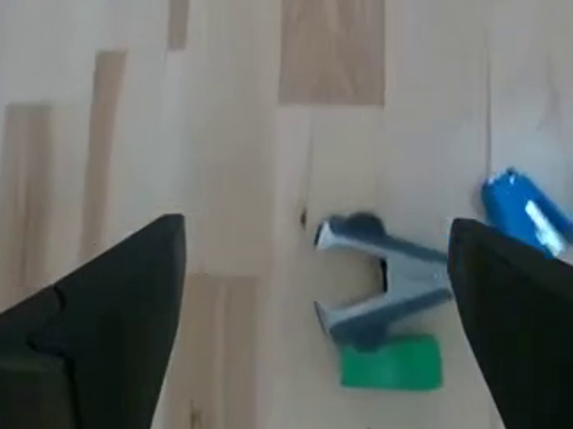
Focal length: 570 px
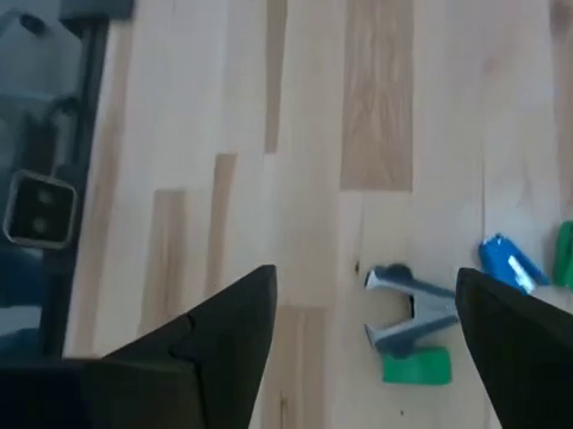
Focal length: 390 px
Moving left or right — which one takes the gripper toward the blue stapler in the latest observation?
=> right
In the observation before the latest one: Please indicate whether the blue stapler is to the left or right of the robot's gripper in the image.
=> right
